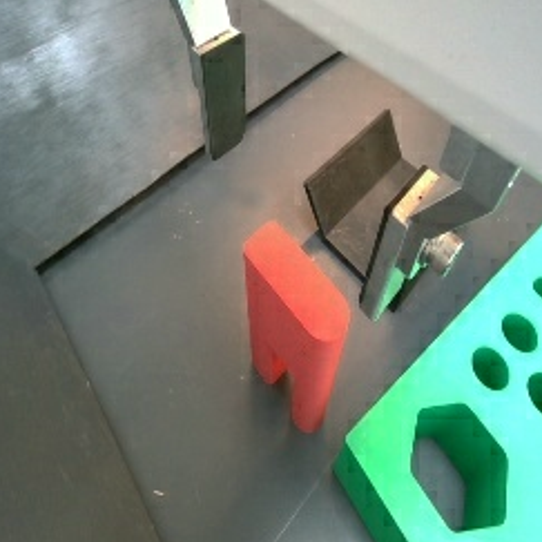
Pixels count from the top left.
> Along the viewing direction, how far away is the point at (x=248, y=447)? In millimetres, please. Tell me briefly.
Looking through the camera, the point at (x=248, y=447) is about 238mm away.
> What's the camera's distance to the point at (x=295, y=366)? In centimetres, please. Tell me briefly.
From where the picture was taken, the point at (x=295, y=366) is about 19.6cm away.
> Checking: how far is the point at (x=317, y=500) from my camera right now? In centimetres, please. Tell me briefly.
The point at (x=317, y=500) sits 22.2cm from the camera.
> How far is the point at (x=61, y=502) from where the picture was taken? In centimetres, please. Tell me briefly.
The point at (x=61, y=502) is at a depth of 18.4cm.
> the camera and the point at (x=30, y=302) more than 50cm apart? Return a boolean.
false
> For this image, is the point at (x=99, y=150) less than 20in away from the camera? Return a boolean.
true
